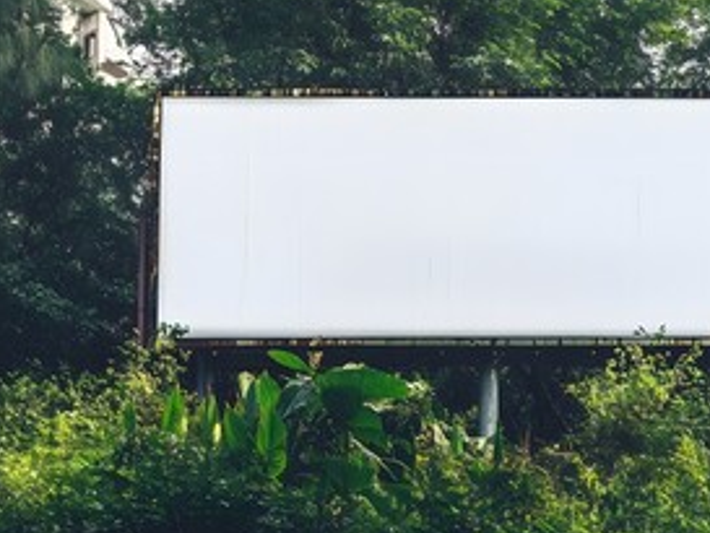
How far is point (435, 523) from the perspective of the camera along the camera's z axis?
14.4 meters

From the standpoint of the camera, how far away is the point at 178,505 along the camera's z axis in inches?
549

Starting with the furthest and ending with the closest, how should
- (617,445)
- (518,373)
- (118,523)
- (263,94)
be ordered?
1. (518,373)
2. (263,94)
3. (617,445)
4. (118,523)

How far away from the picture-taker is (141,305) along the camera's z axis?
29968 mm

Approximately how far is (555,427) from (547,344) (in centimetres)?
651

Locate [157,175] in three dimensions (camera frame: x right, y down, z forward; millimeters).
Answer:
(-2304, -1063, 28929)

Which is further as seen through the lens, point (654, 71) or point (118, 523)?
point (654, 71)

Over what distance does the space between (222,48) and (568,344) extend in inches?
372

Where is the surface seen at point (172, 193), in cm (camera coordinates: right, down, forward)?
(-213, -85, 2897)

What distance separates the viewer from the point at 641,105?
29.2 metres

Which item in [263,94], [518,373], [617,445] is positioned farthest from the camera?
[518,373]

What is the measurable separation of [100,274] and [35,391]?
1967 centimetres

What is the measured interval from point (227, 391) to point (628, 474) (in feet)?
54.8

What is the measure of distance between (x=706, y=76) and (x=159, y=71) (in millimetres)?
8927

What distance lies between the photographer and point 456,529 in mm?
14474

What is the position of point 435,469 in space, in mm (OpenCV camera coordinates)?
(513, 1292, 15676)

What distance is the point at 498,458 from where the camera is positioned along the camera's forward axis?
1562 cm

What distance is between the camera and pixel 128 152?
132 feet

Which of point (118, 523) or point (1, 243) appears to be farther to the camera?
point (1, 243)

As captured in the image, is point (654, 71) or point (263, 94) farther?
point (654, 71)

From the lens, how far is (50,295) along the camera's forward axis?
3728 cm

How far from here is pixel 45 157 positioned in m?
39.8

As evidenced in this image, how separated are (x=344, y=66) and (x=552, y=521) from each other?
22462mm
